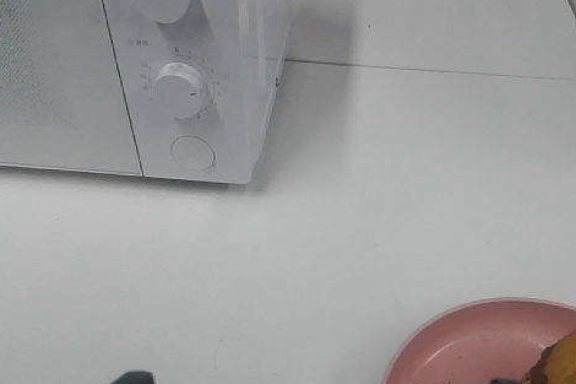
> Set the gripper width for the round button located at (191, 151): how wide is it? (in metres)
approximately 0.034m
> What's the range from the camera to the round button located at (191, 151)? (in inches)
approximately 19.7in
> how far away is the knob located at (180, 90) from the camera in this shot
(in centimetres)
approximately 44.3cm
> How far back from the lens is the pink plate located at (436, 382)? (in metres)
approximately 0.400m
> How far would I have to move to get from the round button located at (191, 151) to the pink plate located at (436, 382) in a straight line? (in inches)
approximately 10.5in
